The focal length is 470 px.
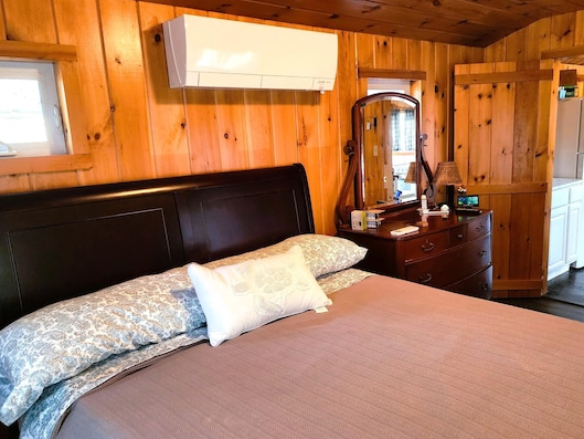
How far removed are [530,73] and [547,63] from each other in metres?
0.14

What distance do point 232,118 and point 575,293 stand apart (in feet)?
10.1

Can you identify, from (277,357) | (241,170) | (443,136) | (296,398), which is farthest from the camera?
(443,136)

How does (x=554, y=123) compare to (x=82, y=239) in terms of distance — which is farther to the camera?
(x=554, y=123)

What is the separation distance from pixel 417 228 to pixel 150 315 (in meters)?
1.69

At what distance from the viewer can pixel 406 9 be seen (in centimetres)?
272

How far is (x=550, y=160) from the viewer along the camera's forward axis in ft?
11.3

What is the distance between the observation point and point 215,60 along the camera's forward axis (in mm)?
2128

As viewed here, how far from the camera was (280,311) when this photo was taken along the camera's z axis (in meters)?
1.87

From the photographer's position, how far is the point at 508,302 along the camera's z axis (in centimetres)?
360

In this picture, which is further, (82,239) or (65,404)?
(82,239)

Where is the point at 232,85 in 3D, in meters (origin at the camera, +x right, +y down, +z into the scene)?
(-0.28, -0.64, 2.25)

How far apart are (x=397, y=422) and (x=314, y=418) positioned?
8.5 inches

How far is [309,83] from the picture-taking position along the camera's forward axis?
8.37ft

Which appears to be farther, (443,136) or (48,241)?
(443,136)

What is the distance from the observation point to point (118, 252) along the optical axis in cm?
200

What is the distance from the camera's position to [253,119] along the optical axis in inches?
101

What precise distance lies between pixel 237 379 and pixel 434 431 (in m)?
0.61

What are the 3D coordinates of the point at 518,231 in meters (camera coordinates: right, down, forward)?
(1.79, 0.10, 3.61)

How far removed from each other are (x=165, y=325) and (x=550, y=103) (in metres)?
3.17

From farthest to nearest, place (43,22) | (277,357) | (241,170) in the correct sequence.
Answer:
(241,170), (43,22), (277,357)

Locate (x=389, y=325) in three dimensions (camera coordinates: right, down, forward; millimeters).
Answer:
(367, 400, 1742)

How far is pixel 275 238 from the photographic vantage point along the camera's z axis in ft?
8.37
